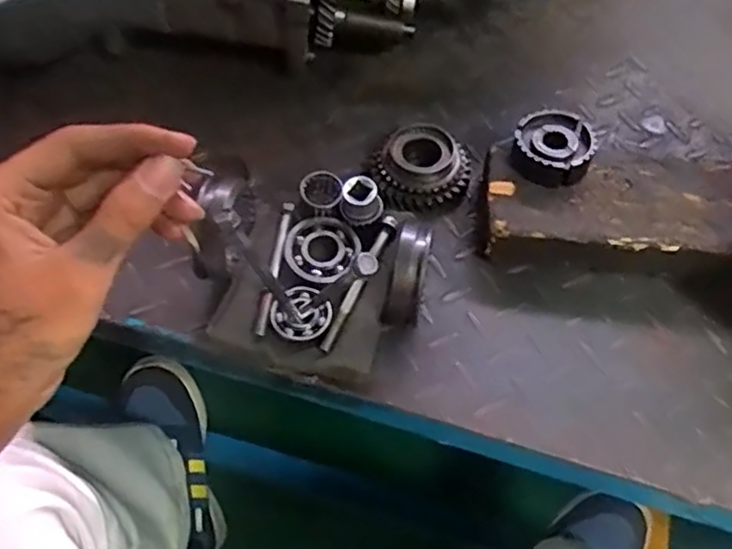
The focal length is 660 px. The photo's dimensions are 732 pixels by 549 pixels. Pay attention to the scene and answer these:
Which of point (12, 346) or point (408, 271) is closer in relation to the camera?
point (12, 346)

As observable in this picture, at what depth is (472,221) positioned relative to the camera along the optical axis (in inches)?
20.74

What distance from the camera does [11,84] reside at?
0.564 meters

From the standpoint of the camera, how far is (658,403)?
42.7 cm

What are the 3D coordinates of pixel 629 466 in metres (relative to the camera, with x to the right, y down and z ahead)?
(0.165, 0.121, 0.404)

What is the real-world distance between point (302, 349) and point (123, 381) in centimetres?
47.5

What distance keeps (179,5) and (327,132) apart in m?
0.150

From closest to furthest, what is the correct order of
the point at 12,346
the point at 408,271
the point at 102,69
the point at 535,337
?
the point at 12,346, the point at 408,271, the point at 535,337, the point at 102,69

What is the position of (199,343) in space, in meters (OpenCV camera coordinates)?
(-0.113, 0.047, 0.459)

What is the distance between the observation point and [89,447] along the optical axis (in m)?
0.568

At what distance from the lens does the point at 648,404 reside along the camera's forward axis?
426 mm

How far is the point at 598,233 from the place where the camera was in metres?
0.457

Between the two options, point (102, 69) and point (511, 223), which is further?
point (102, 69)

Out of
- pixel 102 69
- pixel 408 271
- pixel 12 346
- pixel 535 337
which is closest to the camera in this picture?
pixel 12 346

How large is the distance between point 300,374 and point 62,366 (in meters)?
0.171

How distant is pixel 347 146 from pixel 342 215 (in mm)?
89

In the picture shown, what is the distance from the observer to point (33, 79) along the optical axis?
1.939 ft

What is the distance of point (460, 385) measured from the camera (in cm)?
44.0

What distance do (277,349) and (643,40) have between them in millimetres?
483

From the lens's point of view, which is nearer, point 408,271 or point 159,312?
point 408,271

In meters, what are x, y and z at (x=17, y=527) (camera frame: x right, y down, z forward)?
(-0.195, 0.143, 0.384)

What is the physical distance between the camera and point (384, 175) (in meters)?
0.525

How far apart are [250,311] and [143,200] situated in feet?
0.510
